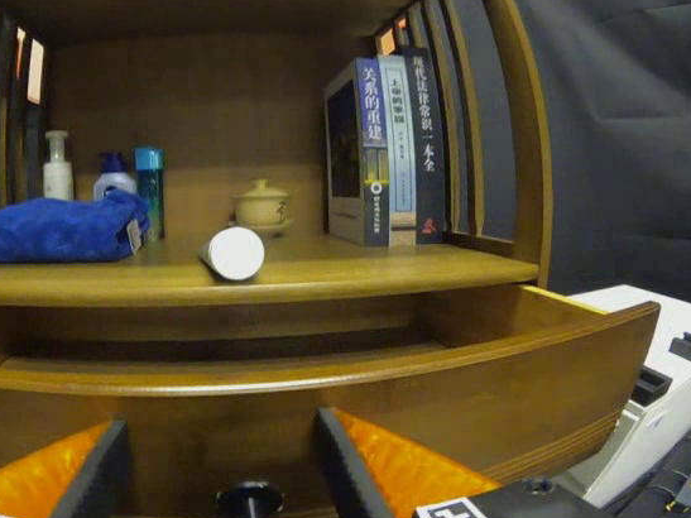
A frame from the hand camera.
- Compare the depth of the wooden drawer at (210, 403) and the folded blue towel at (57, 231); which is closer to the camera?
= wooden drawer
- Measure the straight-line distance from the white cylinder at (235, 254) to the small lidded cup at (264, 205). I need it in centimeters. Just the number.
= 26.6
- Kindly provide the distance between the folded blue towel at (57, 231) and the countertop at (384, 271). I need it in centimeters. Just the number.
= 31.9
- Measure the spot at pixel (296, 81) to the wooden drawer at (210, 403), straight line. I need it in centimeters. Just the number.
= 64.2
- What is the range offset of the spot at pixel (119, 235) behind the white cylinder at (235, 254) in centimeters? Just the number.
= 8.1
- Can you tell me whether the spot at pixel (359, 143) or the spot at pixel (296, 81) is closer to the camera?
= spot at pixel (359, 143)
